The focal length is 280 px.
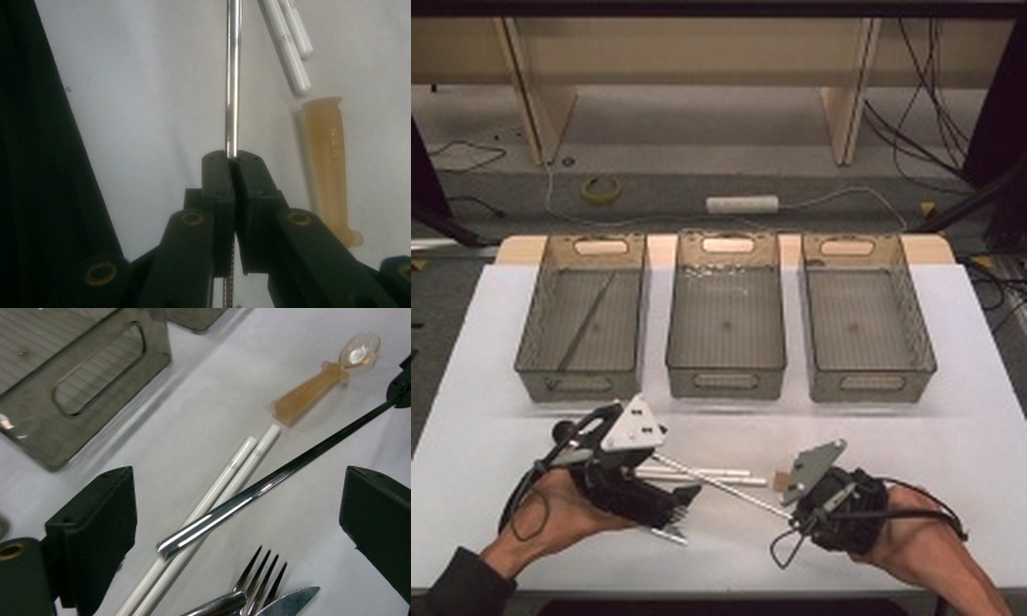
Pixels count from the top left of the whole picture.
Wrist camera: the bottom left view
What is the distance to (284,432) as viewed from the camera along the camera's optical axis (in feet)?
0.73

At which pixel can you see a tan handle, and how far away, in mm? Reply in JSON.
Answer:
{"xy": [322, 379], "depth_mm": 238}

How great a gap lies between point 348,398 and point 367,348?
7.0cm

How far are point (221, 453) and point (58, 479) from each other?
0.12 m

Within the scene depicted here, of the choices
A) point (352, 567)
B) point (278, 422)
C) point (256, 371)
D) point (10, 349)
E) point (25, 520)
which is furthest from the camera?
point (10, 349)

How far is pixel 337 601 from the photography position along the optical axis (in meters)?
0.16

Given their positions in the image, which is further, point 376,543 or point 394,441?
point 394,441

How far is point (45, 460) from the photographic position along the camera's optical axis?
0.654 ft

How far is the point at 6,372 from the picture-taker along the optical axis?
0.27 m

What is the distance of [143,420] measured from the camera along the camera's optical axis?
236 mm

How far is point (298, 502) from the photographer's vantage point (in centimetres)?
19.4

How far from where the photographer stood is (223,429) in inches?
8.96

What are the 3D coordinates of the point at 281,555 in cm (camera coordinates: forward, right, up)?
(17.7, 4.9, -6.0)

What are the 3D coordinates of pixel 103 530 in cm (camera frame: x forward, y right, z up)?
(7.3, -2.6, -1.8)

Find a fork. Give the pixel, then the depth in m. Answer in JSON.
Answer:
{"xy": [264, 579], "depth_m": 0.170}

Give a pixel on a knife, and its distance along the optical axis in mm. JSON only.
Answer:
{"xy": [291, 599], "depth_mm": 160}

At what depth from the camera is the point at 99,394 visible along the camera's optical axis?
8.25 inches

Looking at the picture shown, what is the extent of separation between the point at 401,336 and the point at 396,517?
11.41 inches

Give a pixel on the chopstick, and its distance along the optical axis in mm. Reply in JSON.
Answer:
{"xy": [235, 485], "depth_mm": 202}

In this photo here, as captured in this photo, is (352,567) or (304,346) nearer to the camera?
(352,567)

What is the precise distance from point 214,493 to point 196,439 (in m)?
0.05
